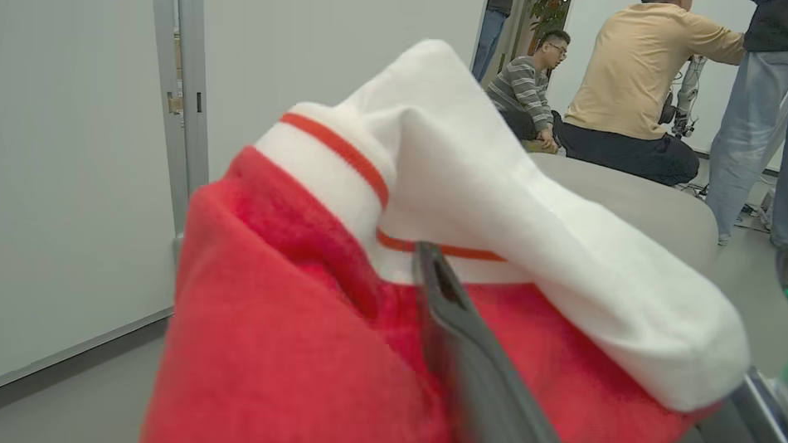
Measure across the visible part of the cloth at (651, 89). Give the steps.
Actual span ≈ 51.0 cm
Opposite edges: (633, 137), (683, 10)
Apparent span = √((683 - 633)² + (137 - 10)²) = 136 px
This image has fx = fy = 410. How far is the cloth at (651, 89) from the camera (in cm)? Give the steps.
Depth = focal length × actual span / apparent span = 410 × 51.0 / 136 = 153.8 cm
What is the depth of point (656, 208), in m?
0.871
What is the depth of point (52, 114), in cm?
55.8
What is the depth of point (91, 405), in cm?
69.1
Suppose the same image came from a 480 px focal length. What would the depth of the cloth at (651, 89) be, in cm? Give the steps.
Depth = focal length × actual span / apparent span = 480 × 51.0 / 136 = 180.0 cm
